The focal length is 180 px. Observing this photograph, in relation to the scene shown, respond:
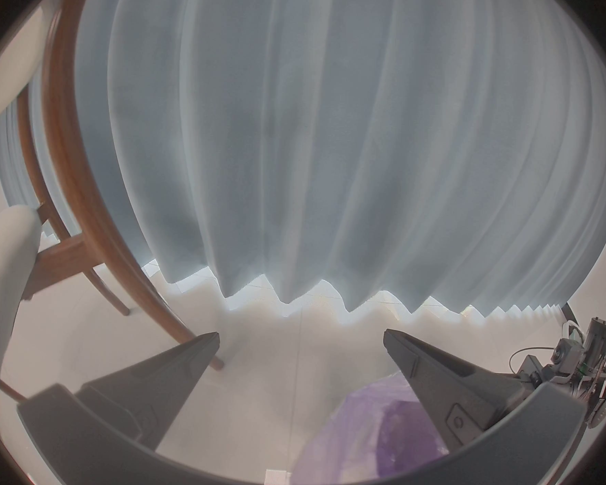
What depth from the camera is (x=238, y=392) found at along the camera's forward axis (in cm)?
30.3

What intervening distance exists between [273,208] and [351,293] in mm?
294

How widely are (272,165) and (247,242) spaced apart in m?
0.193

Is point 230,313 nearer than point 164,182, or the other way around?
point 164,182

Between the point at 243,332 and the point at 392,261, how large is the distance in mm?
402

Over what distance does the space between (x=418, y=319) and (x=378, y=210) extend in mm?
434

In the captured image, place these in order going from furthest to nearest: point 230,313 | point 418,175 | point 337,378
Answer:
1. point 230,313
2. point 337,378
3. point 418,175

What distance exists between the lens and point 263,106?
267 millimetres

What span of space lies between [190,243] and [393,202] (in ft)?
1.660

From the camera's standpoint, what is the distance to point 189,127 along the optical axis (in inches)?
8.03

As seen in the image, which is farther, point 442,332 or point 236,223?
point 442,332

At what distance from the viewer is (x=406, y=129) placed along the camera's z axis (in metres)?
0.247

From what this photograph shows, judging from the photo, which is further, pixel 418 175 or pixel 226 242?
pixel 226 242

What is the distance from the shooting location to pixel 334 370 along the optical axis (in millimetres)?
373

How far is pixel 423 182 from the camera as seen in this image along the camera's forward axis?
23.9 centimetres

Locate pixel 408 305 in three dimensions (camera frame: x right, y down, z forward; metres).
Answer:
(0.335, 0.197, 0.496)

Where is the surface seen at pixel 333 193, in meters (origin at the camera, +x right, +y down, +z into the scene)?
(0.056, -0.090, 0.316)

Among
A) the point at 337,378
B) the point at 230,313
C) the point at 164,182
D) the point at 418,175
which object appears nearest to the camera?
the point at 418,175

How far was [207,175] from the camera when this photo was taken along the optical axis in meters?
0.258

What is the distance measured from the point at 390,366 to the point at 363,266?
0.297 m

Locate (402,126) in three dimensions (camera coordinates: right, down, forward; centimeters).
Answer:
(17.4, -20.2, 25.2)

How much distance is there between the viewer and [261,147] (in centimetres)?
31.5

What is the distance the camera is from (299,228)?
305 mm
